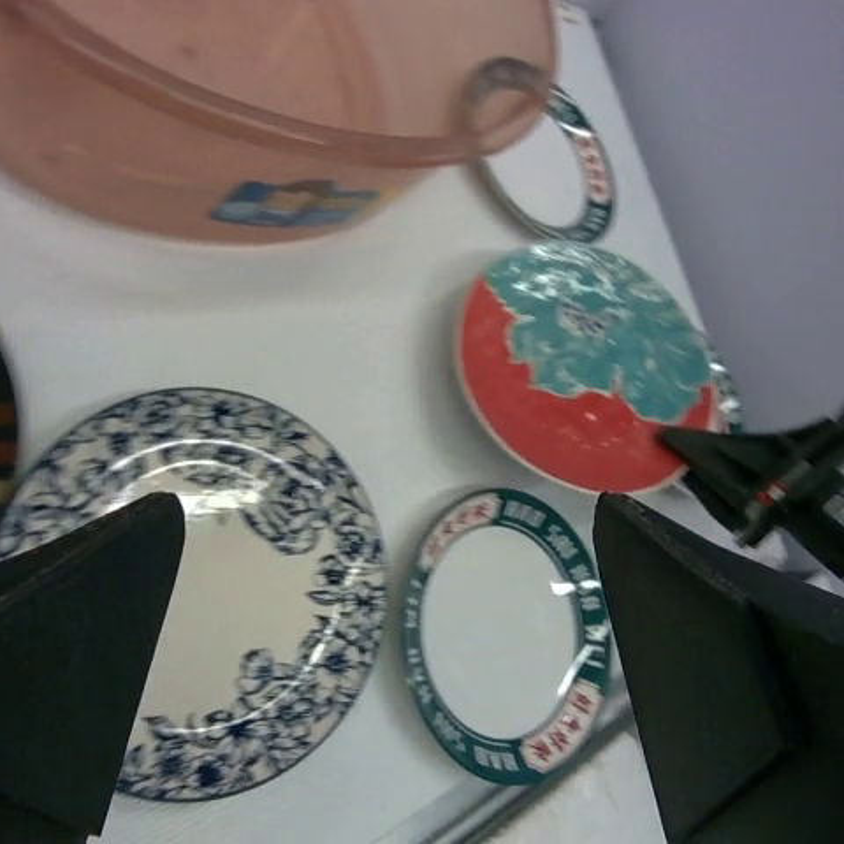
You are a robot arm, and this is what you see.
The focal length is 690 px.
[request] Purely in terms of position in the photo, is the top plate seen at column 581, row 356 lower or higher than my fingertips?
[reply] Higher.
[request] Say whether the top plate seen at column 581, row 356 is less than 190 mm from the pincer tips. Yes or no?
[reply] No.
